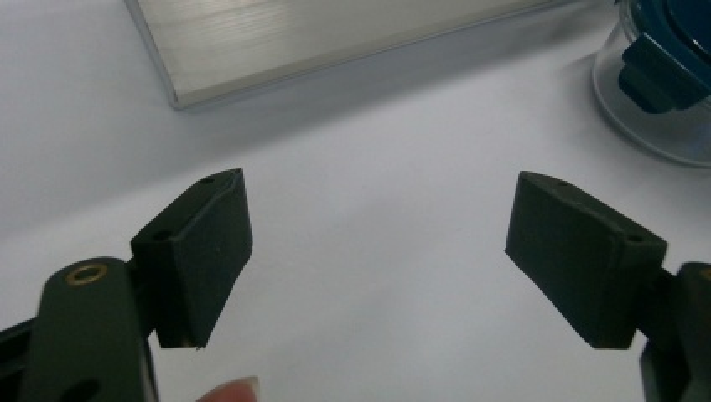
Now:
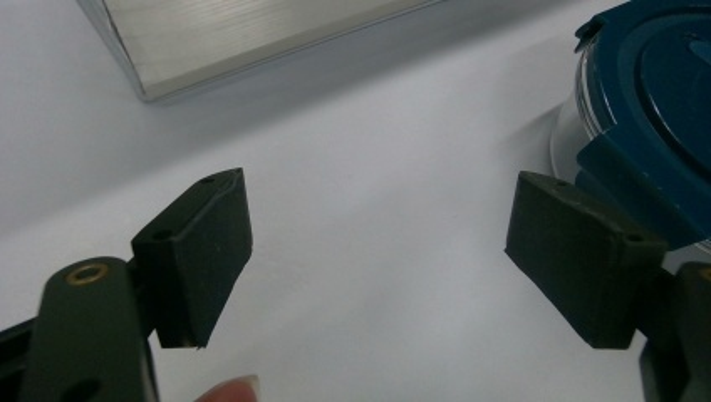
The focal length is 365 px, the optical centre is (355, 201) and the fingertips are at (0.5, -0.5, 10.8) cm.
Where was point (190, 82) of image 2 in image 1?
[219, 93]
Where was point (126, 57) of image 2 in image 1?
[162, 67]
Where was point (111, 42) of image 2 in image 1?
[152, 51]
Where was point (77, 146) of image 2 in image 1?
[110, 147]
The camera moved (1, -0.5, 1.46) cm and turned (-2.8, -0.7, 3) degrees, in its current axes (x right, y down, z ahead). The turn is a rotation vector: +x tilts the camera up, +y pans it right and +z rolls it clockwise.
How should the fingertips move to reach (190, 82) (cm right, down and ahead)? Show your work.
Same point in image 1: (219, 93)
Lens distortion: small
Without the rotation = (219, 93) rotated by (2.8, 0.7, -3) degrees = (216, 81)
Parallax in x = 216 - 190 = 26 px
Pixels from centre = 216 - 355 = -139 px
Depth = (focal length × move right - pixels from centre × move ahead) / parallax = (365 × 1 - (-139) × 1.46) / 26 = (365 - (-202.94)) / 26 = 567.94 / 26 = 21.8 cm
Right of the camera = (x - centre x) × depth / focal length = (190 - 355) × 21.8 / 365 = -9.9 cm
Down from the camera = (y - centre y) × depth / focal length = (82 - 201) × 21.8 / 365 = -7.1 cm
From the fingertips = (right, down, depth) - fingertips = (-9.9, -7.1, 21.8) - (0.5, -0.5, 10.8) = (-10.4, -6.6, 11.0) cm
Between the fingers? no
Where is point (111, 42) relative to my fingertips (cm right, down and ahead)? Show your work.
Same point in image 1: (152, 51)
Lens distortion: small
Without the rotation = (152, 51) rotated by (2.8, 0.7, -3) degrees = (146, 42)
Parallax in x = 146 - 111 = 35 px
Pixels from centre = 146 - 355 = -209 px
Depth = (focal length × move right - pixels from centre × move ahead) / parallax = (365 × 1 - (-209) × 1.46) / 35 = (365 - (-305.14)) / 35 = 670.14 / 35 = 19.1 cm
Right of the camera ≈ -12.9 cm
Down from the camera ≈ -8.4 cm
From the fingertips = (right, down, depth) - fingertips = (-12.9, -8.4, 19.1) - (0.5, -0.5, 10.8) = (-13.4, -7.9, 8.3) cm
Between the fingers? no
